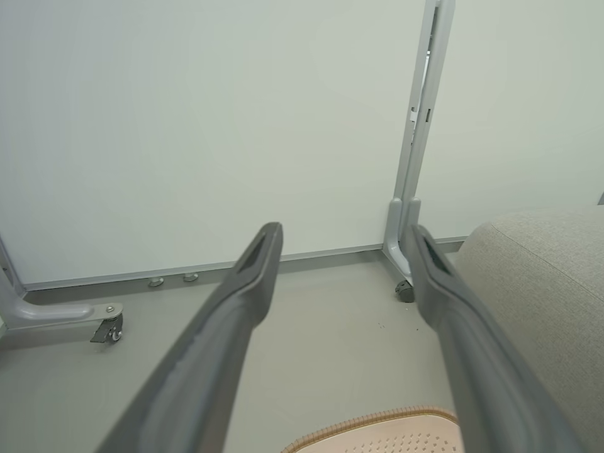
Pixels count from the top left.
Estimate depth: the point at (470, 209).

In this image, the depth of the point at (470, 209) is roughly 96.7cm.

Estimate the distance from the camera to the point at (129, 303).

The camera sees the point at (129, 303) at a depth of 81.8cm.

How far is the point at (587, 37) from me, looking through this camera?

The depth of the point at (587, 37) is 77.1cm.

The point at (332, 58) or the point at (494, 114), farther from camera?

Seen from the camera, of the point at (332, 58) and the point at (494, 114) the further one is the point at (494, 114).

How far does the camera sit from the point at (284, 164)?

From the viewpoint of this photo, the point at (284, 164) is 76.2cm away.

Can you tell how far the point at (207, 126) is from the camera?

In camera coordinates, the point at (207, 126) has a depth of 68.0cm.

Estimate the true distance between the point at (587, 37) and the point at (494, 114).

From the point at (587, 37) to the point at (494, 114) it is 36.8cm.

